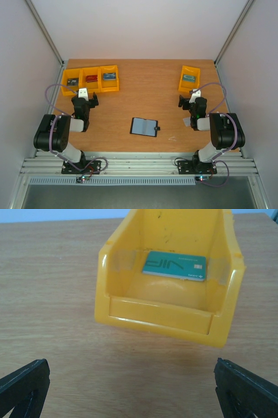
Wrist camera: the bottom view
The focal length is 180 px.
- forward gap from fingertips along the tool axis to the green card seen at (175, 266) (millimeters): 188
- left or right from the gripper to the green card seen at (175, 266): right
